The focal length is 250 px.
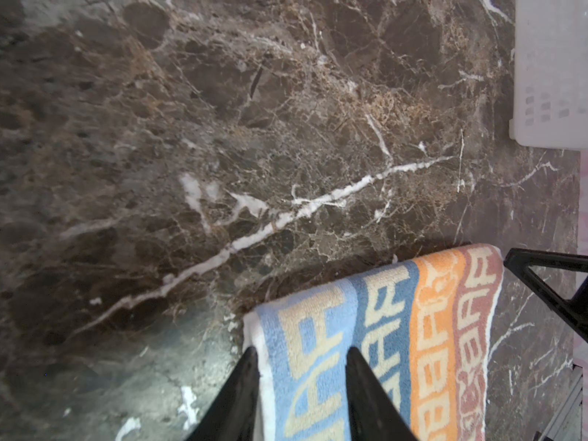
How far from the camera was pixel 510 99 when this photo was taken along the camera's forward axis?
0.276 meters

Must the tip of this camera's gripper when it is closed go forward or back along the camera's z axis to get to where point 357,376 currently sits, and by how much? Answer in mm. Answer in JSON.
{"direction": "back", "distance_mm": 18}

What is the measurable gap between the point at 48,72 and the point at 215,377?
0.138 meters

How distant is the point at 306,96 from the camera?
0.144 metres

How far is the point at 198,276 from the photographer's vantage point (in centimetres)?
12.0

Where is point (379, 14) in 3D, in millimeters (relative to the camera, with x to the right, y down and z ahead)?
(60, -134, 170)

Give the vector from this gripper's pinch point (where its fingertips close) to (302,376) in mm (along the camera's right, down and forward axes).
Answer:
(3, 26, 36)

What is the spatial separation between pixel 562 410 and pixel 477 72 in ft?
1.979

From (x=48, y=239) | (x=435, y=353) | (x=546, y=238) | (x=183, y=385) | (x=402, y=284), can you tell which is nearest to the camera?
(x=48, y=239)

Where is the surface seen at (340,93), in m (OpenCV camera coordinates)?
(0.030, -0.075, 0.156)

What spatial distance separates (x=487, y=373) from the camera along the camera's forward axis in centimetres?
28.5

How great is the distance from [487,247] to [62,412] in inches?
12.21

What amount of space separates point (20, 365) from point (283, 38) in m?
0.176

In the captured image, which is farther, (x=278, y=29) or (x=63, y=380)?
(x=278, y=29)

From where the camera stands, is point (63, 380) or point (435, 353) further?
point (435, 353)

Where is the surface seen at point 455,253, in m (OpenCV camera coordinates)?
(0.138, 0.027, 0.208)

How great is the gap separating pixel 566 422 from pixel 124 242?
77.9cm

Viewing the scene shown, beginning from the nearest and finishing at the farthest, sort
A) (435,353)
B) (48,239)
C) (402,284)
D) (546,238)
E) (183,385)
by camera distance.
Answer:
1. (48,239)
2. (183,385)
3. (402,284)
4. (435,353)
5. (546,238)

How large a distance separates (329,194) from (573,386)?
70.6 centimetres

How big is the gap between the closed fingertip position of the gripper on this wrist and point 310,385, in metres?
0.060

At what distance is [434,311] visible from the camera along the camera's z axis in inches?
8.14

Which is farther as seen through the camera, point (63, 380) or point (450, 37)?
point (450, 37)

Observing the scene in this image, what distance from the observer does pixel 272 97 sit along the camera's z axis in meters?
0.134

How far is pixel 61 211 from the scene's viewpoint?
0.095 meters

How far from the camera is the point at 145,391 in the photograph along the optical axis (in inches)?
4.38

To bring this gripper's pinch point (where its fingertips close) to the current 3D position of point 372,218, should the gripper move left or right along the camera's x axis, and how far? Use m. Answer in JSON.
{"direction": "right", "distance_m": 0.055}

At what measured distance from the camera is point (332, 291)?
0.142 meters
